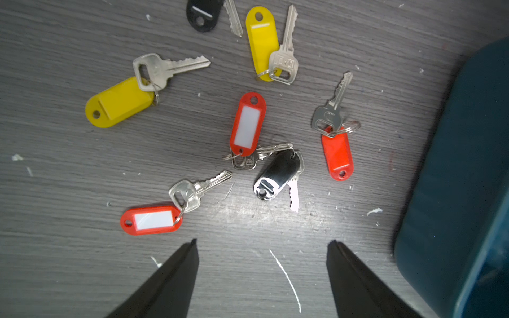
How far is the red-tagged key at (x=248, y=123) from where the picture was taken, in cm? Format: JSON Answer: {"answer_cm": 14.0}
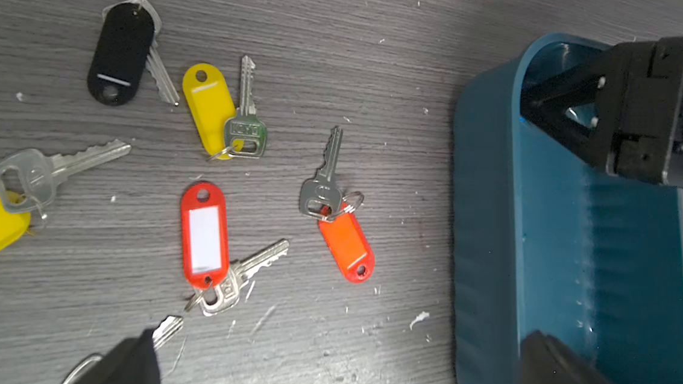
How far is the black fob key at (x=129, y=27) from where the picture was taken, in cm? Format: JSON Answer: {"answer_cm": 19.8}
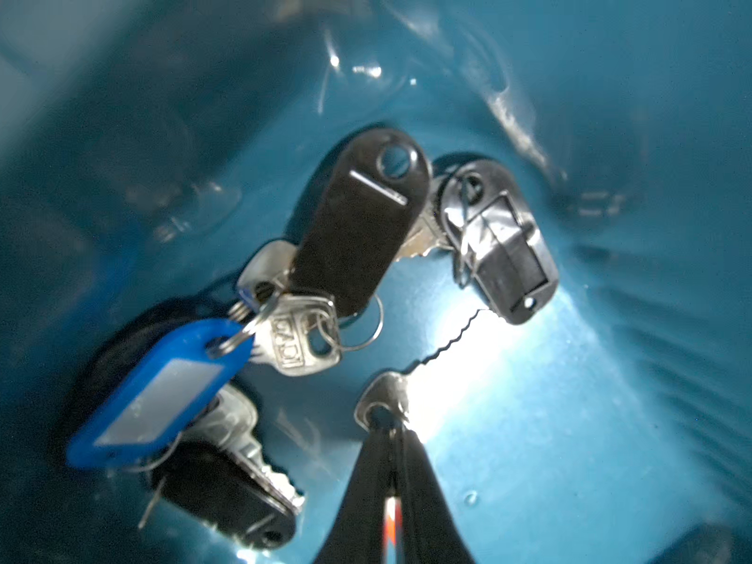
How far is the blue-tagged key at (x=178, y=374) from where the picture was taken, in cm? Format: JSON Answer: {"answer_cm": 7.2}
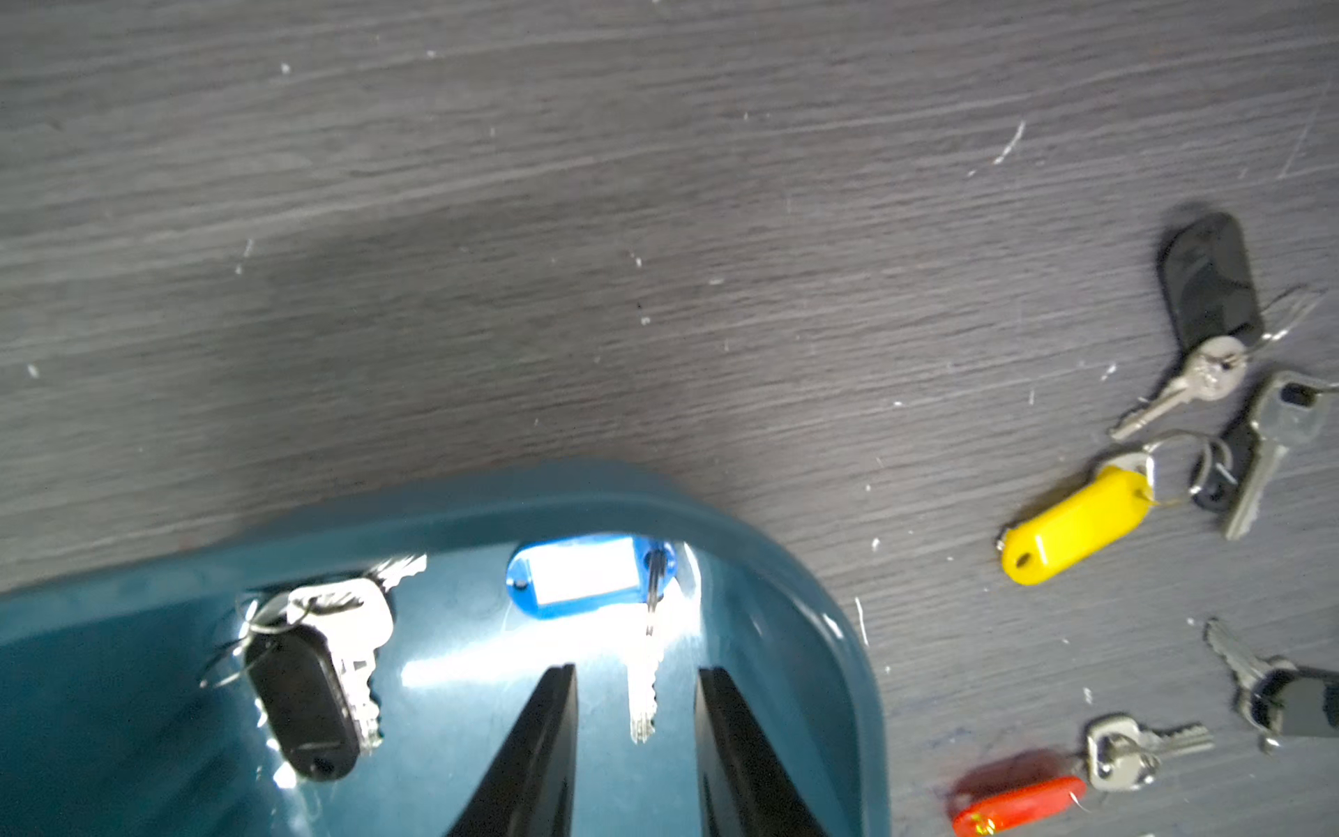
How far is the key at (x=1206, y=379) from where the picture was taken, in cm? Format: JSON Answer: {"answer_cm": 13.9}
